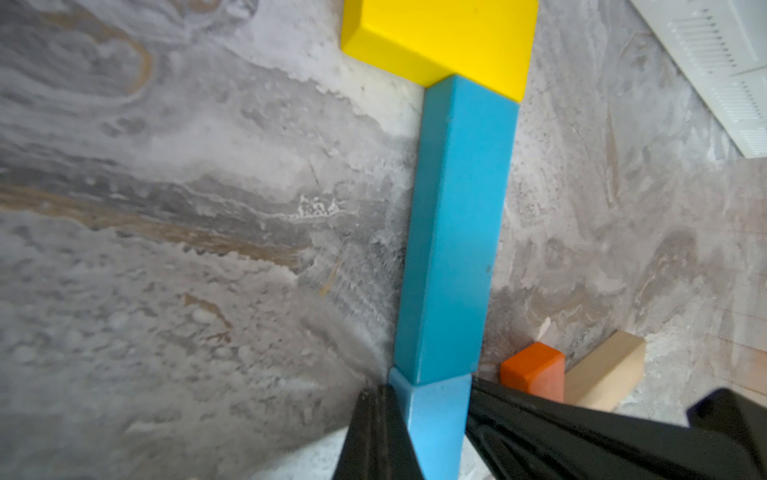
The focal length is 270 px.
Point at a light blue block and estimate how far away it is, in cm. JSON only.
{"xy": [469, 117], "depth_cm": 7.9}
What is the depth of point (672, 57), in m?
0.158
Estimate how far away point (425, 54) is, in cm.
6.9
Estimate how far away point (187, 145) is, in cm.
6.2
